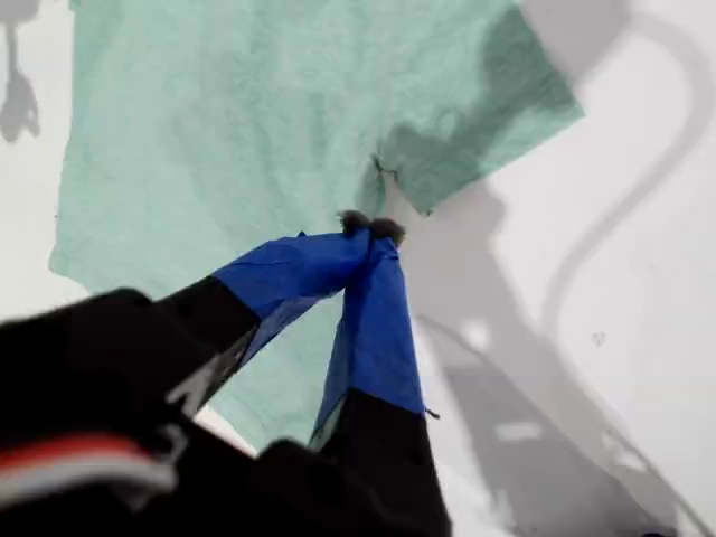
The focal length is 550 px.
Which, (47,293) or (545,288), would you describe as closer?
(545,288)

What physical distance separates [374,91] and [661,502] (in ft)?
0.780

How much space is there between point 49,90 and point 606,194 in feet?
1.314

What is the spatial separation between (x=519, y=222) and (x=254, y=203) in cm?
15.1

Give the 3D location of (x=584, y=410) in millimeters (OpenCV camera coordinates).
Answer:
(110, 68, 265)

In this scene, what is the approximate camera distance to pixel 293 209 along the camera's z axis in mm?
313

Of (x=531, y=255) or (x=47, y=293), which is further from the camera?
(x=47, y=293)

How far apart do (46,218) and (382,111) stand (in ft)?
1.046

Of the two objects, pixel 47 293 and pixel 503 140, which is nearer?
pixel 503 140

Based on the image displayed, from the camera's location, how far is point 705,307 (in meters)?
0.233

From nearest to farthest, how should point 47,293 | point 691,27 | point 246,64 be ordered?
point 691,27 → point 246,64 → point 47,293

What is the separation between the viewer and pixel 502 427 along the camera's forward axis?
28.6 centimetres

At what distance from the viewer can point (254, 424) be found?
0.372 m

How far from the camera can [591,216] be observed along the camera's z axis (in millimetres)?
248

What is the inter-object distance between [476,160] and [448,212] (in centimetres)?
2.9

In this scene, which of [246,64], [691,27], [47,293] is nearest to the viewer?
[691,27]

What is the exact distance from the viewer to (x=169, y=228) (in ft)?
1.210

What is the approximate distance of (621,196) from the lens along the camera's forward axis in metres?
0.240

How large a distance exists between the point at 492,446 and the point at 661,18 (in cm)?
21.3

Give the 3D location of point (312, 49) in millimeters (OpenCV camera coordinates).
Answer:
(-21, -112, 282)

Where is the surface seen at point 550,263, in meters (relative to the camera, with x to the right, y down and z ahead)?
(0.093, -0.003, 0.260)

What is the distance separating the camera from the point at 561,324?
0.862 feet

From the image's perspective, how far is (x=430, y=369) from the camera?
30.1cm
